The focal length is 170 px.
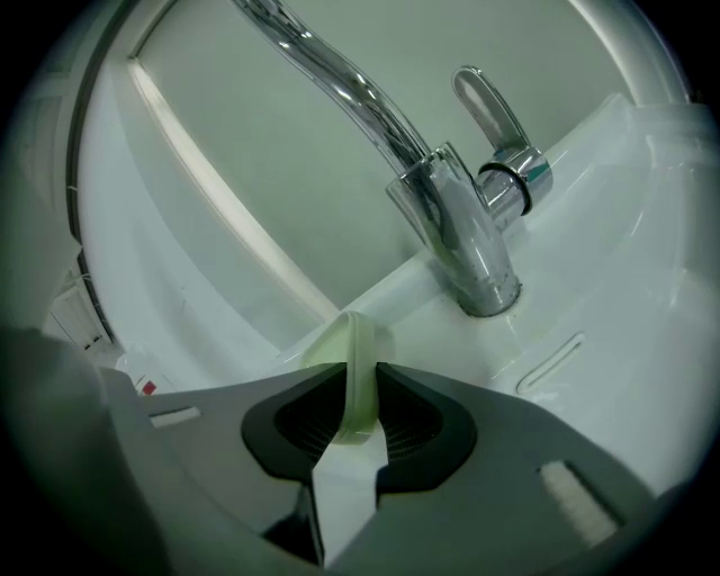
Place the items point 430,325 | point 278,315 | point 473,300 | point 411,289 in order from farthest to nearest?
1. point 278,315
2. point 411,289
3. point 430,325
4. point 473,300

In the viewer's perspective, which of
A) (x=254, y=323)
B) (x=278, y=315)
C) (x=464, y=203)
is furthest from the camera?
(x=278, y=315)

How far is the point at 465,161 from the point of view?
0.770 feet

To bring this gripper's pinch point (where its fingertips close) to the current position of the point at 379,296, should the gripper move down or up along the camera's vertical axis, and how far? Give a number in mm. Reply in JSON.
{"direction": "up", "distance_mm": 41}

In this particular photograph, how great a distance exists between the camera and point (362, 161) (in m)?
0.257

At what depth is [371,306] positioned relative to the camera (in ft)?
0.572

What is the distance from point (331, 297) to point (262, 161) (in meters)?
0.317

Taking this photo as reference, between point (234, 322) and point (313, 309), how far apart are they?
0.149 meters

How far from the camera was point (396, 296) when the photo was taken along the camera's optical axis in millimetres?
161

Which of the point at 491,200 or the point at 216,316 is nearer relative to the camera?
the point at 491,200

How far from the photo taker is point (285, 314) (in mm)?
282

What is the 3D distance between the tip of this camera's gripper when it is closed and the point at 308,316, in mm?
235

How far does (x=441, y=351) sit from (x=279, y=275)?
311mm

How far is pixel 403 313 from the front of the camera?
0.153 metres

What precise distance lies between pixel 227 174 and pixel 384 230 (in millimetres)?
366

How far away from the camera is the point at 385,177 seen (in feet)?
0.869

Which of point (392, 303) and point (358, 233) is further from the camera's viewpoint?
point (358, 233)

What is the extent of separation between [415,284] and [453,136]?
0.958ft

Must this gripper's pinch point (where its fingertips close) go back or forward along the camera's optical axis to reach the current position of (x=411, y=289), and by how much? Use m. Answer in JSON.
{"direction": "forward", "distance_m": 0.048}

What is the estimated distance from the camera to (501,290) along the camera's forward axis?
0.092 meters

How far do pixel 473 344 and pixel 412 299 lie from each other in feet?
0.219

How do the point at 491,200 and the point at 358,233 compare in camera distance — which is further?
the point at 358,233

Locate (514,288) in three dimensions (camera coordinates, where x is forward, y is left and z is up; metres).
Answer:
(0.092, -0.105, -0.003)

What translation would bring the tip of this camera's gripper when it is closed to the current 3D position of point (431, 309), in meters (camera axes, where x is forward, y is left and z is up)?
(0.032, -0.068, 0.032)

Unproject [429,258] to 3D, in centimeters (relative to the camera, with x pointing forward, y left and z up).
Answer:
(14.8, -6.3, 2.4)

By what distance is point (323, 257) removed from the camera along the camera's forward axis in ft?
1.092

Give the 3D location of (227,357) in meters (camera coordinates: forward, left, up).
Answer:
(0.280, 0.271, -0.148)
